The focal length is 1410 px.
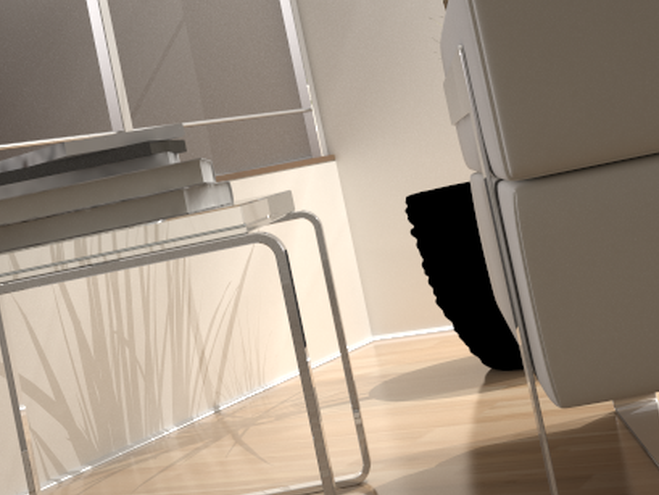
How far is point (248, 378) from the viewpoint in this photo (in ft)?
9.55

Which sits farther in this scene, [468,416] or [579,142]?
[468,416]

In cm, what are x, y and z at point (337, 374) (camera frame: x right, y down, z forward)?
(2, 26, 295)

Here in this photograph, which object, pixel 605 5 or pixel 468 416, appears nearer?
pixel 605 5

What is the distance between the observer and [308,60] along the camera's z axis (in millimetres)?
3370

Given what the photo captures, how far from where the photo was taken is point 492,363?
2.58 metres

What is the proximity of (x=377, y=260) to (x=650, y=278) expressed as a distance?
87.4 inches

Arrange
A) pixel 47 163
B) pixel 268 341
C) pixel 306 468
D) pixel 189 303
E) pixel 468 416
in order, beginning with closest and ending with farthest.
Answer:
1. pixel 47 163
2. pixel 306 468
3. pixel 468 416
4. pixel 189 303
5. pixel 268 341

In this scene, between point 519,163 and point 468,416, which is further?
point 468,416

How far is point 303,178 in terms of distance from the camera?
3229 mm

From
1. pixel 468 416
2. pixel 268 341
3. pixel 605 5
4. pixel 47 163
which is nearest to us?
pixel 605 5

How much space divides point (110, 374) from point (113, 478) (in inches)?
10.4

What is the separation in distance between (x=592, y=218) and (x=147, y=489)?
3.91 feet

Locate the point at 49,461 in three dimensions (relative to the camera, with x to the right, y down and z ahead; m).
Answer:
(-0.46, 0.35, 2.36)

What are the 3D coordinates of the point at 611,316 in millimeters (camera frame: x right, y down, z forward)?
(225, 54, 1150)

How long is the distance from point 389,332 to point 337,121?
0.51 metres

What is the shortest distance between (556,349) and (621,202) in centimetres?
13

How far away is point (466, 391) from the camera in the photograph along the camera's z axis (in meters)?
2.46

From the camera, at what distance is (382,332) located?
11.1 feet

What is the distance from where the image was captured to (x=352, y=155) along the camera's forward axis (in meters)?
3.35

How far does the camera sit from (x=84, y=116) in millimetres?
3708

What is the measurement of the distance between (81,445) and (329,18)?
4.35 ft

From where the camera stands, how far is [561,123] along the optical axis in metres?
1.14
